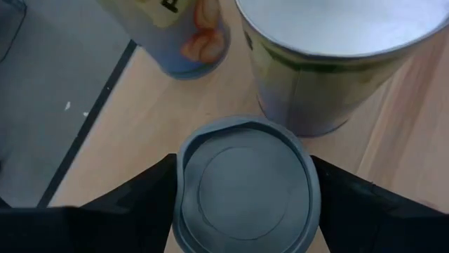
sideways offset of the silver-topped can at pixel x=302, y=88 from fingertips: 1.8 centimeters right
